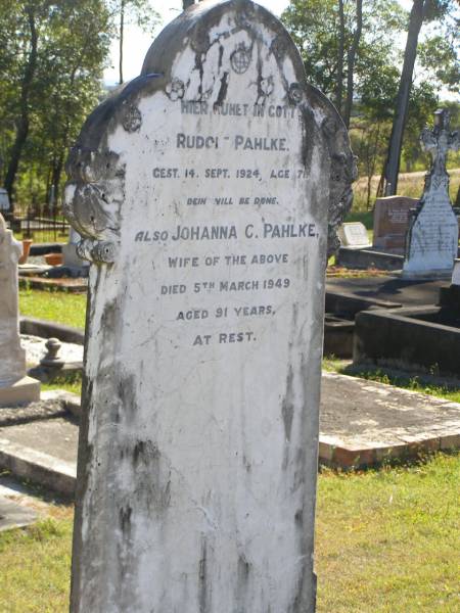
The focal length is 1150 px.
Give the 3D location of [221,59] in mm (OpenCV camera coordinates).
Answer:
(-34, -957, 4461)

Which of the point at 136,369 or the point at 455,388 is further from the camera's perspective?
the point at 455,388

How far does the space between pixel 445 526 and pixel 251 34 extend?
3.40 meters

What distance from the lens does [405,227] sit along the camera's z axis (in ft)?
79.4

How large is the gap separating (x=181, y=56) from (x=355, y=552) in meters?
3.14

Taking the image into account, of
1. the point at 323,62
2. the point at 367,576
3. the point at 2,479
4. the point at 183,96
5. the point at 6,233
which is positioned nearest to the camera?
the point at 183,96

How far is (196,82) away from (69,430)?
5.26m

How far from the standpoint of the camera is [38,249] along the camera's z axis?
73.6ft

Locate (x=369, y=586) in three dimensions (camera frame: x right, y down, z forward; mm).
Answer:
(703, 1414, 5797)

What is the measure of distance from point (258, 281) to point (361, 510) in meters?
2.78

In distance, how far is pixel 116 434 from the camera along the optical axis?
4.37 m

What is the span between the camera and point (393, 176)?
31938 mm

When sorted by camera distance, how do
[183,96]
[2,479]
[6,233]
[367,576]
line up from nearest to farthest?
1. [183,96]
2. [367,576]
3. [2,479]
4. [6,233]

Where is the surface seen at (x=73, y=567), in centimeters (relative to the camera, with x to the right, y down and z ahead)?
(-60, 101, 443)

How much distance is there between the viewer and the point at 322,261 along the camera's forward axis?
4.90 meters

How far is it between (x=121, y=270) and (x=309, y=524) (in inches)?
58.8

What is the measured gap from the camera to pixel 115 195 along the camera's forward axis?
4.25m

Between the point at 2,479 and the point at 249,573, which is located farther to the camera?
the point at 2,479

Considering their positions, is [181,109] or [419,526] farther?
[419,526]

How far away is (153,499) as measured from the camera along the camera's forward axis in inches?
178

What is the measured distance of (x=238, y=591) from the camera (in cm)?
481

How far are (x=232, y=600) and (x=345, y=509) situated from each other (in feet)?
7.69

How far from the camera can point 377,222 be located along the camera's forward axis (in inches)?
942
